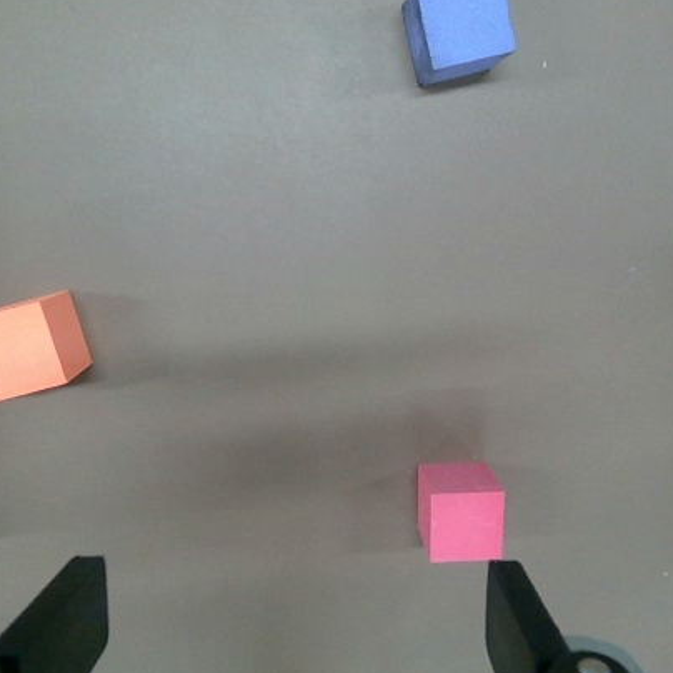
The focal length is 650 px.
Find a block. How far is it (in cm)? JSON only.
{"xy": [458, 24], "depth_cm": 43.1}
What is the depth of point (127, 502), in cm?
54.8
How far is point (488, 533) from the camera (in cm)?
50.3
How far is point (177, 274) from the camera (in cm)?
51.1
